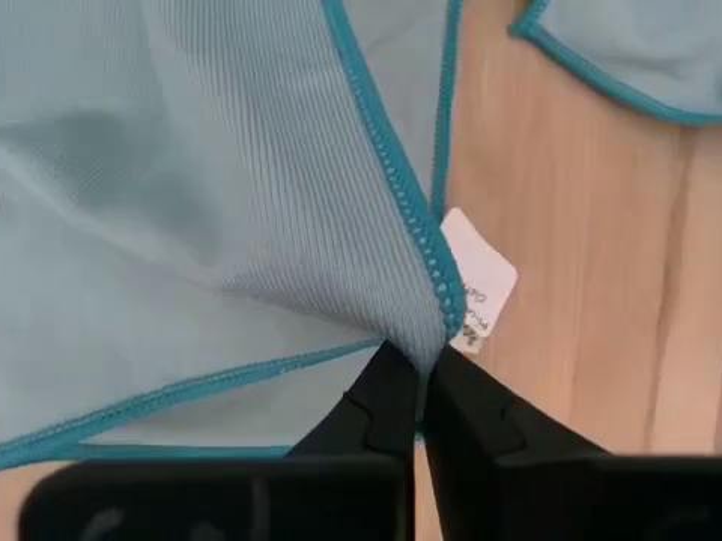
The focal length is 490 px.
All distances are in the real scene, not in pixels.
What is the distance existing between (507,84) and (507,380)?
0.131 meters

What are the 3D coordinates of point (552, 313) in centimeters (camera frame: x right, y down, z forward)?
(8.9, 2.0, 22.4)

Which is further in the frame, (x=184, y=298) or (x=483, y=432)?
(x=184, y=298)

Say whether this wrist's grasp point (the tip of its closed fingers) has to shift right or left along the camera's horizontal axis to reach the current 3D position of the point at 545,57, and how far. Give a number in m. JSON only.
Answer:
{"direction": "right", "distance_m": 0.068}

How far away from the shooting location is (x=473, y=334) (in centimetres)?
21.4

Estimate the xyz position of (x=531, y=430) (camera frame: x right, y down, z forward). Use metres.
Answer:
(0.023, 0.021, 0.063)

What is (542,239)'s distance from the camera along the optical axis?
0.219 meters

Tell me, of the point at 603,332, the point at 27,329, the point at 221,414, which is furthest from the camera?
the point at 603,332

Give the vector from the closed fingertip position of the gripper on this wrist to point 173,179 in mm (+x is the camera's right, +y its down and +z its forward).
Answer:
(-74, -50, 54)

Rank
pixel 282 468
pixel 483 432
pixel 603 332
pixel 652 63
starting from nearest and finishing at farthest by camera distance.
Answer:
pixel 282 468
pixel 483 432
pixel 652 63
pixel 603 332

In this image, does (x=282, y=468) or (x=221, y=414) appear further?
(x=221, y=414)

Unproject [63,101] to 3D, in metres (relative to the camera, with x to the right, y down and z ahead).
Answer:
(-0.098, -0.056, 0.162)

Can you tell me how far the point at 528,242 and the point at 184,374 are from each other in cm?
15.3

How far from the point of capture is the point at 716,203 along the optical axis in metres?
0.243

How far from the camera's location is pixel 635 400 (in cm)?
24.2

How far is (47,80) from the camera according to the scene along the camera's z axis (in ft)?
0.524

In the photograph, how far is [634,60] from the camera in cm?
20.7

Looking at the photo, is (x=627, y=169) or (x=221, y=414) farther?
(x=627, y=169)

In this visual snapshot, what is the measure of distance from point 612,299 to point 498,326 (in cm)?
6.3

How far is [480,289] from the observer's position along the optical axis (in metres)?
0.212

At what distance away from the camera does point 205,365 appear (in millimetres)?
161

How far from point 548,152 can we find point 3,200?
21.0 centimetres

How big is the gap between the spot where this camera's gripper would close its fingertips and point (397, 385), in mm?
31

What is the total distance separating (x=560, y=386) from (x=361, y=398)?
7.33 inches

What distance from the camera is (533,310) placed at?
0.221 meters

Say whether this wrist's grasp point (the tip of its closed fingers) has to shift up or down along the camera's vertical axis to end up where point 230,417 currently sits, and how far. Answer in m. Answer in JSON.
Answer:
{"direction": "down", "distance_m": 0.036}

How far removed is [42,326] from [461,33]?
0.192 metres
